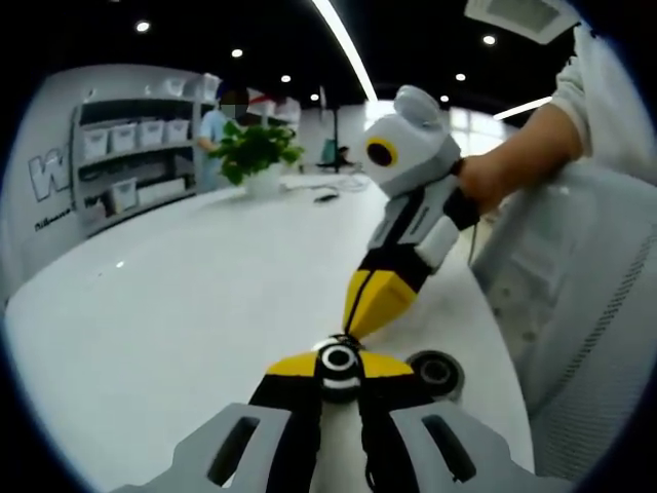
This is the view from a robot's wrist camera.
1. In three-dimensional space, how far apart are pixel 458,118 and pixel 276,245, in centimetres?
The distance is about 558 cm.
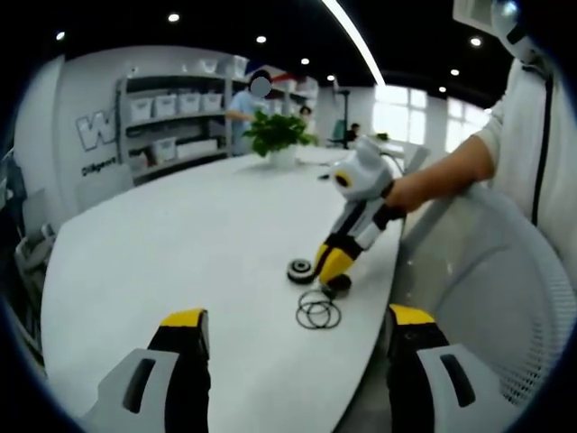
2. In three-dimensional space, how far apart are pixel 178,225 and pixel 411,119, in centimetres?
The distance is about 540 cm.
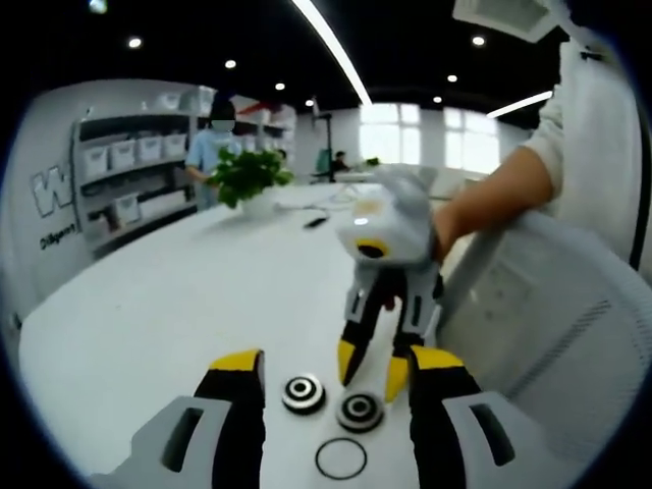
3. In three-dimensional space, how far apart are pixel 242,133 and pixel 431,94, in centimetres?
The distance is about 391 cm.
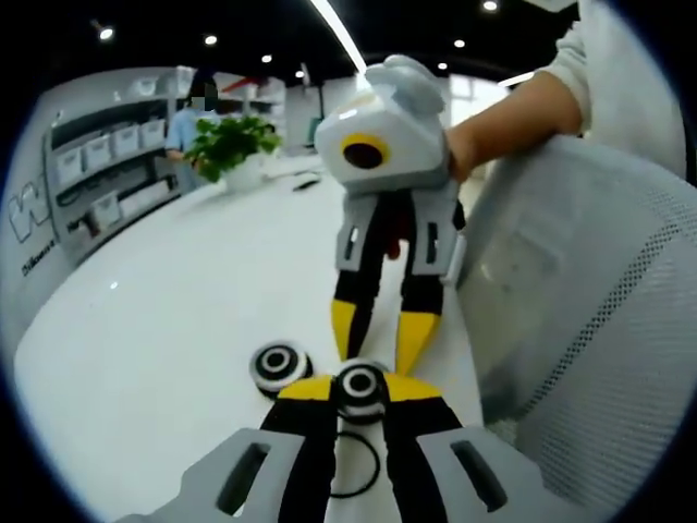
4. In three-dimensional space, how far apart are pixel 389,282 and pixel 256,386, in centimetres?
The distance is about 16 cm.
